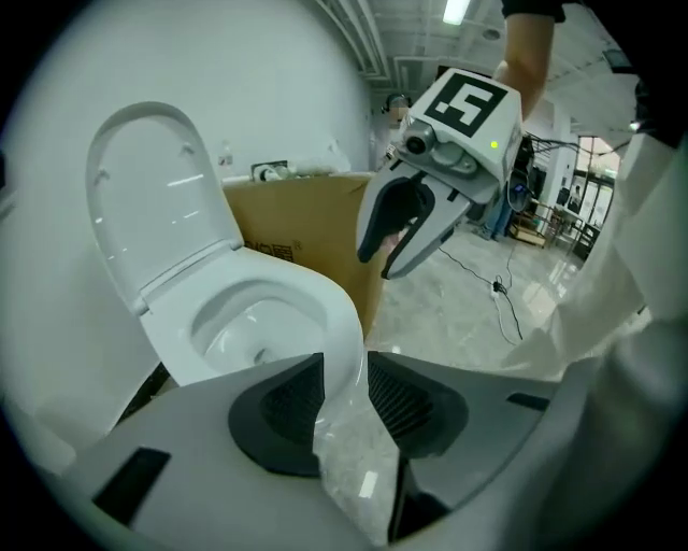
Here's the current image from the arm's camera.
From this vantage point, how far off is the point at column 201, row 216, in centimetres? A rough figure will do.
~38 cm
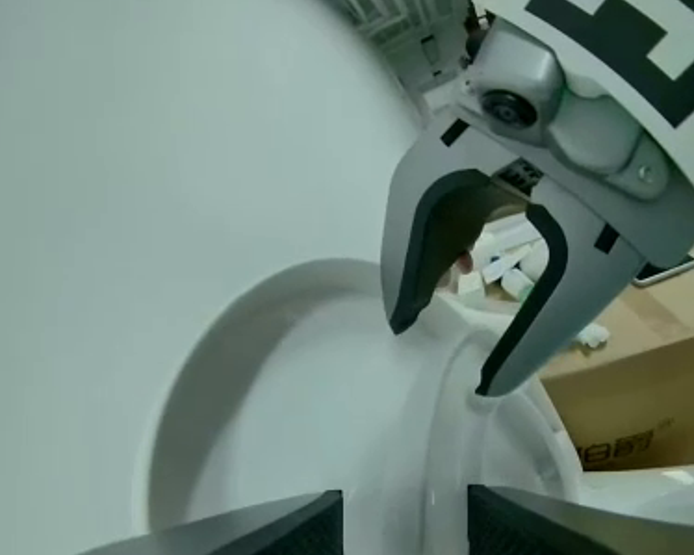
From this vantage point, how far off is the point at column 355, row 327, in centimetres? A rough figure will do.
~20 cm
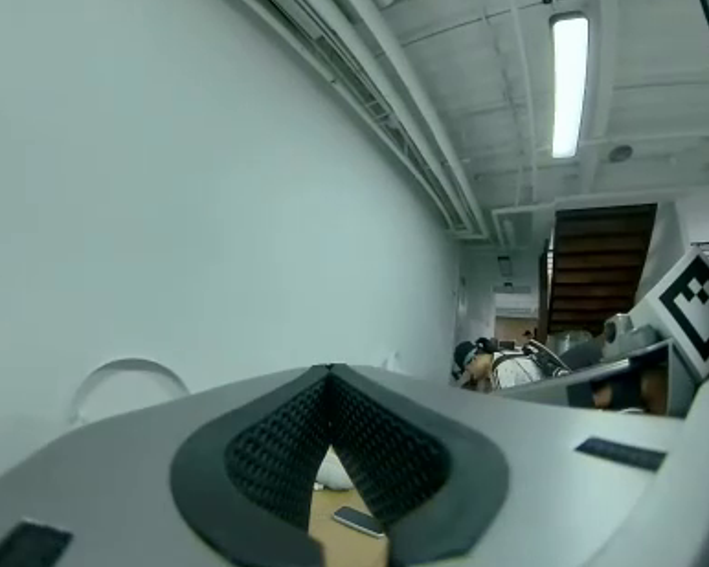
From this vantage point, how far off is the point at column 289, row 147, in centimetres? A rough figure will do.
~122 cm
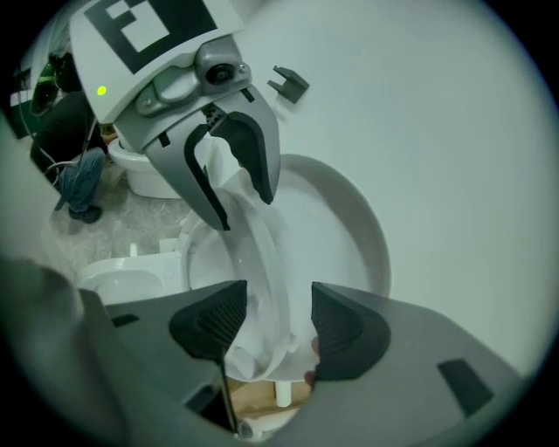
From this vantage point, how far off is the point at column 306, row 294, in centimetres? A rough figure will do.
~15 cm
